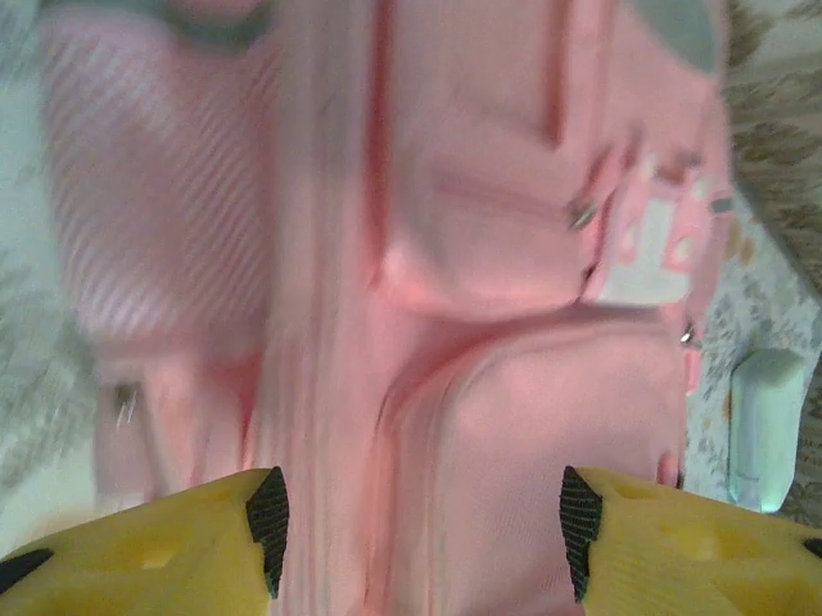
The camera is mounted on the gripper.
If you swept your gaze across the photo from one side edge to the other, which edge, left or right, should you start from to reach the small white tag at (642, 244) as late as possible? Left
Taking leftward in the camera view as positive, is the sideways position of the small white tag at (642, 244) minus that of the gripper positive or negative? Negative
